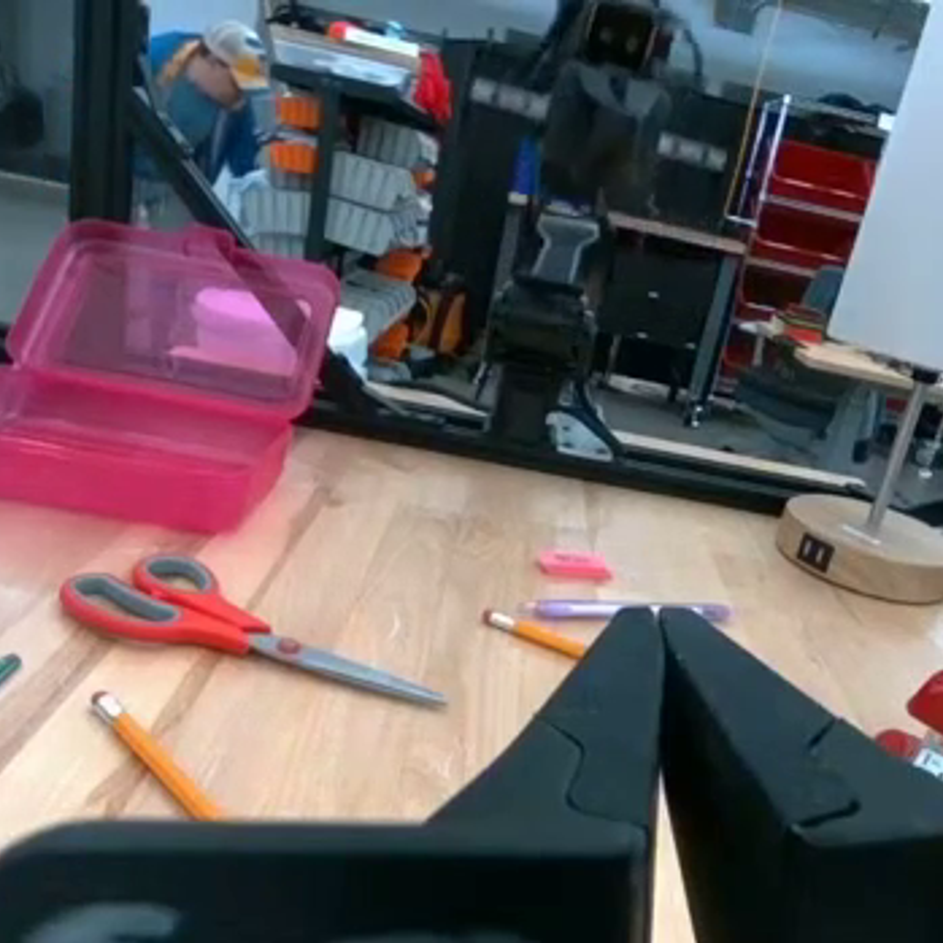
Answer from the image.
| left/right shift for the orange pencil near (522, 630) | Left 3 centimeters. |
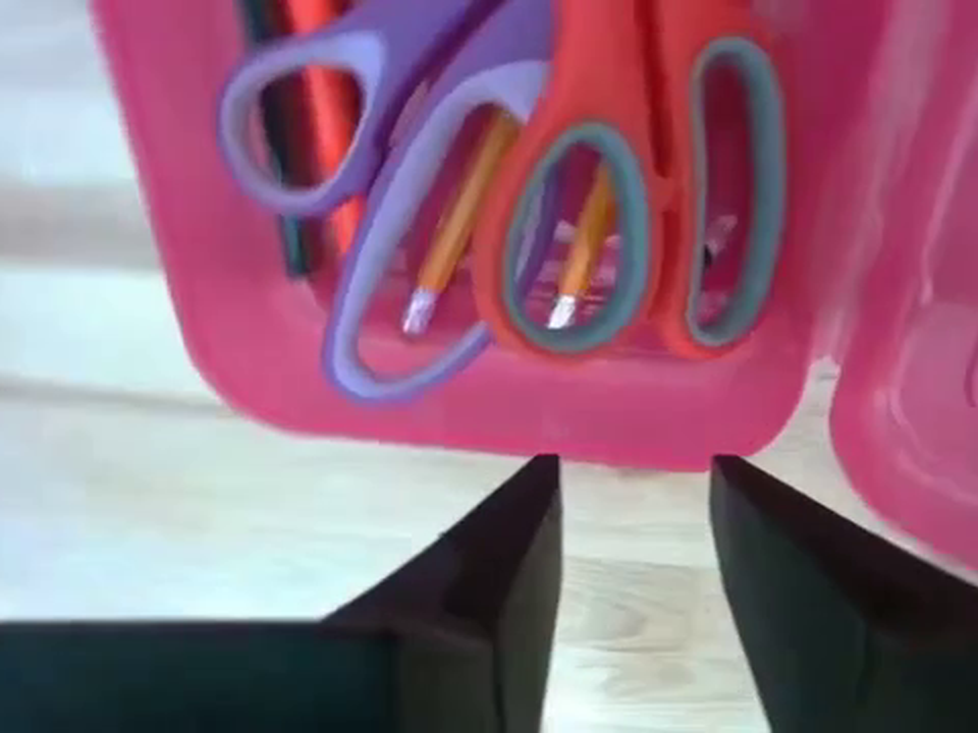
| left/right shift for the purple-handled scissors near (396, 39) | Left 5 centimeters. |
